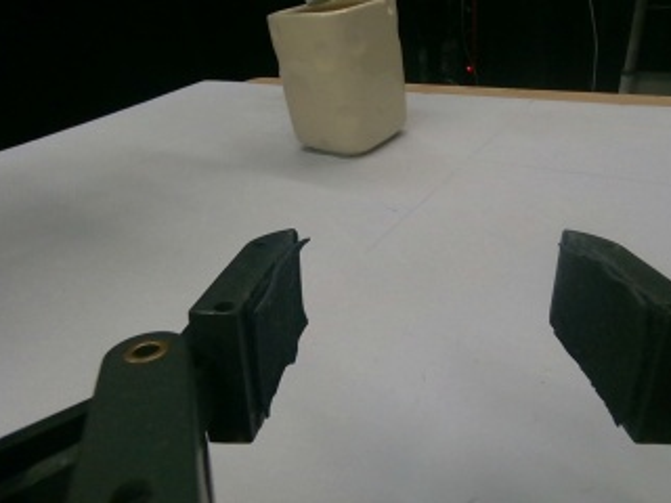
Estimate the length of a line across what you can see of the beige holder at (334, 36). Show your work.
True size: about 9.3 cm
Opposite edges: (284, 84), (401, 70)
Size in the image = sqrt((401 - 284)^2 + (84 - 70)^2) = 118 px
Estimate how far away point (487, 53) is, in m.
1.848
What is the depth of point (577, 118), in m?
0.386
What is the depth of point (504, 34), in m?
1.754
